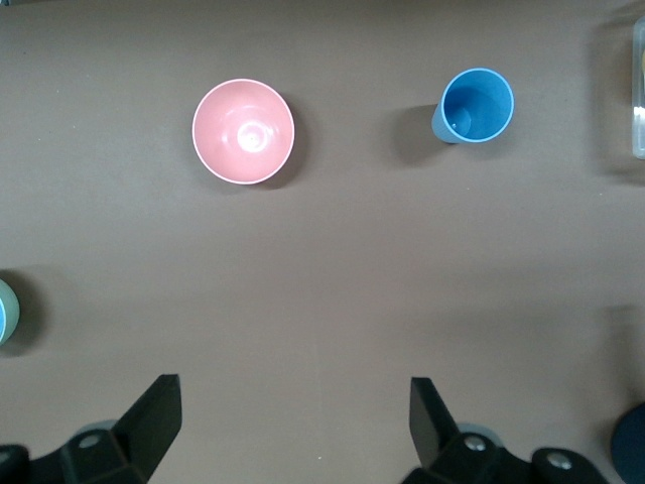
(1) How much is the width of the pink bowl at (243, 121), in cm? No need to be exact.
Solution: I'd put it at 14 cm.
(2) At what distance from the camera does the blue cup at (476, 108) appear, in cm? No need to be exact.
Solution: The camera is 52 cm from the blue cup at (476, 108).
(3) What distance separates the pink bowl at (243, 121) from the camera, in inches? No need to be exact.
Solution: 22 in from the camera.
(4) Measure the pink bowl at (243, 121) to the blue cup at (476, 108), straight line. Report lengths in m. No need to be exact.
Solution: Roughly 0.32 m in a straight line.
